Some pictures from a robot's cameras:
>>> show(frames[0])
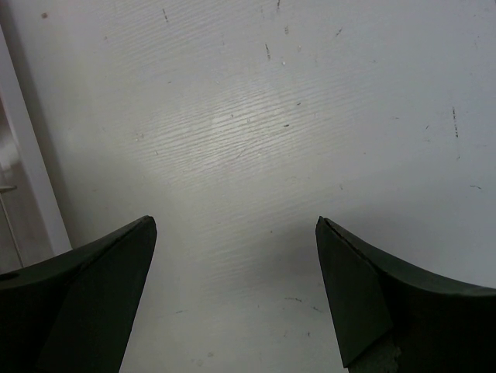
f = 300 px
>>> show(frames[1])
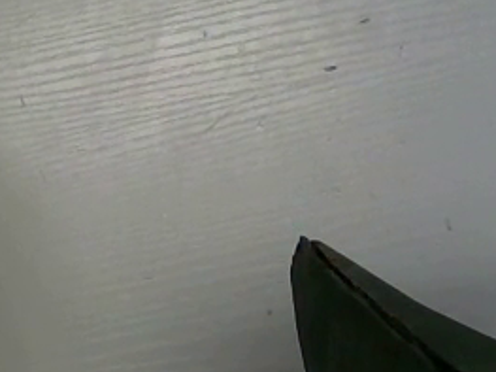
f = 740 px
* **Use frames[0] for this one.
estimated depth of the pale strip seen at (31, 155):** 28 centimeters
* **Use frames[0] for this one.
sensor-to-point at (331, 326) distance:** 28 centimeters
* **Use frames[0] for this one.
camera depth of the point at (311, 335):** 29 centimeters
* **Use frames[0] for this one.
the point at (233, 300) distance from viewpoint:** 29 centimeters
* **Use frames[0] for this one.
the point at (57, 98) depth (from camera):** 31 centimeters
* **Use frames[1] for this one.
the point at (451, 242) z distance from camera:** 29 centimeters
